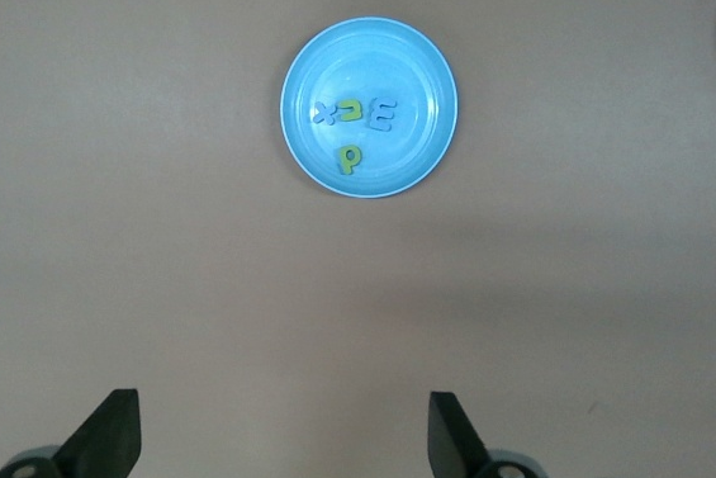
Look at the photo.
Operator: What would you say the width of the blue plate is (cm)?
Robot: 19.7
